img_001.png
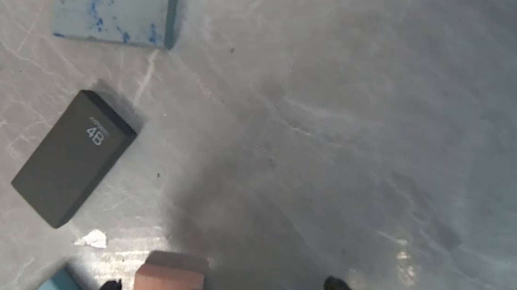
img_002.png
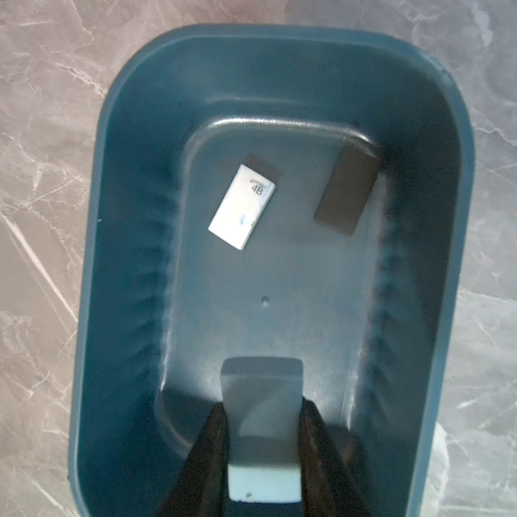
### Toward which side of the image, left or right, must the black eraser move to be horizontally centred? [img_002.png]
left

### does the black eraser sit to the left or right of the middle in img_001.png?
left

